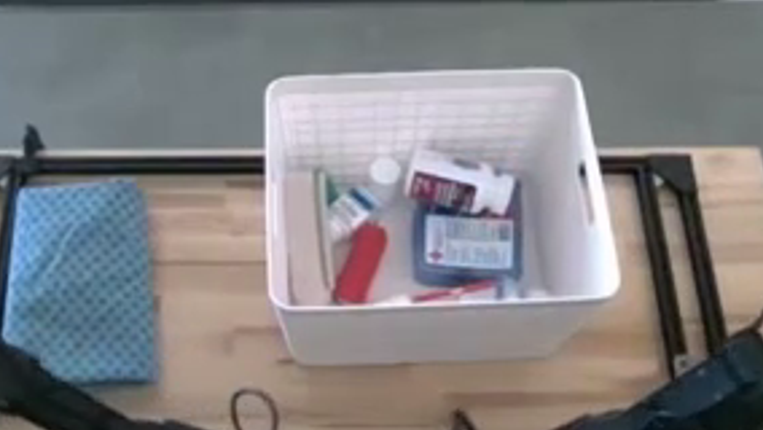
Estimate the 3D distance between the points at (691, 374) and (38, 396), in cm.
54.5
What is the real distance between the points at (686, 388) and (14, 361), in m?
0.558
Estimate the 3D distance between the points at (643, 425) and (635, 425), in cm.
0.8
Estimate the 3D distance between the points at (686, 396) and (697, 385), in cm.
1.4
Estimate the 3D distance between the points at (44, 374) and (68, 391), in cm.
2.7
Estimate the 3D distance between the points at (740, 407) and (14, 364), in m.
0.716
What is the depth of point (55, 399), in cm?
71.4
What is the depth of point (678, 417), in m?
0.733
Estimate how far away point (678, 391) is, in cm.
73.1
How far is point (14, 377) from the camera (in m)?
0.685
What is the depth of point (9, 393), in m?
0.681
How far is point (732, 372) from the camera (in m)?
0.692
